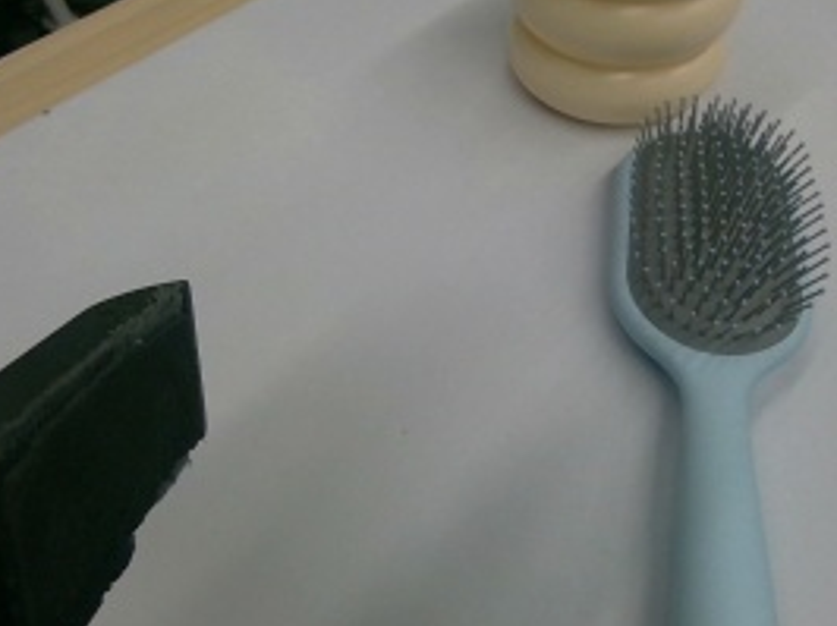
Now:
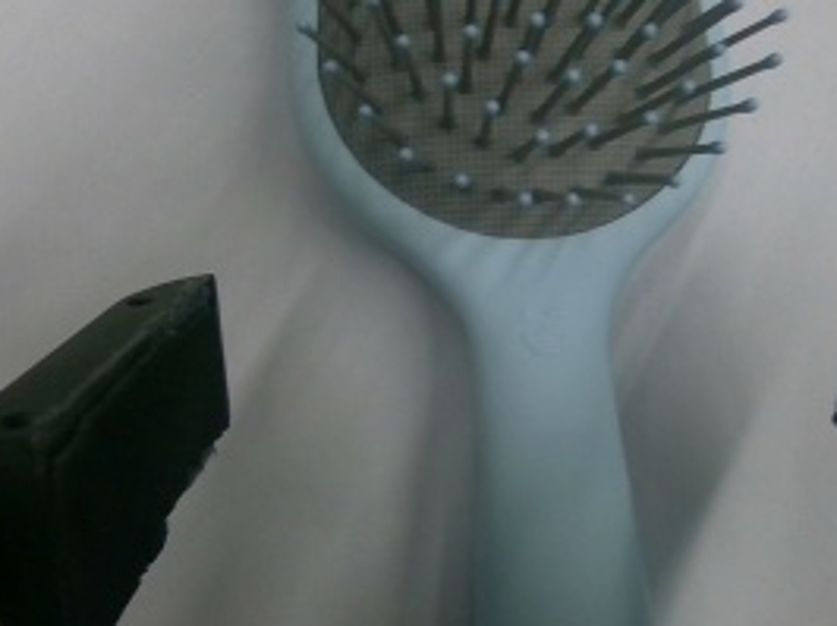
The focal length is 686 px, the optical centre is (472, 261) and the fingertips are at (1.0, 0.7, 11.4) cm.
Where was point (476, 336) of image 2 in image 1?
[685, 394]
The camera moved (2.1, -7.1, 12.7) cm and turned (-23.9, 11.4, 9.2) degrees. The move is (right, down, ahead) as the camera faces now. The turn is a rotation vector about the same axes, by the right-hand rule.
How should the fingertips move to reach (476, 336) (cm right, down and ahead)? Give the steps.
Match in image 1: (685, 394)
Lens distortion: small
Corrected for the turn = (685, 394) rotated by (23.9, -11.4, -9.2) degrees = (538, 80)
Parallax in y = 80 - 336 = -256 px
Pixels from centre = 80 - 261 = -181 px
Depth = (focal length * move down - pixels from centre * move ahead) / parallax = (686 * (-7.1) - (-181) * 12.7) / (-256) = (-4870.6 - (-2298.7)) / (-256) = -2571.9 / (-256) = 10.0 cm
Right of the camera = (x - centre x) * depth / focal length = (476 - 472) * 10.0 / 686 = 0.1 cm
Down from the camera = (y - centre y) * depth / focal length = (336 - 261) * 10.0 / 686 = 1.1 cm
From the fingertips = (right, down, depth) - fingertips = (0.1, 1.1, 10.0) - (1.0, 0.7, 11.4) = (-0.9, 0.4, -1.4) cm
Between the fingers? yes
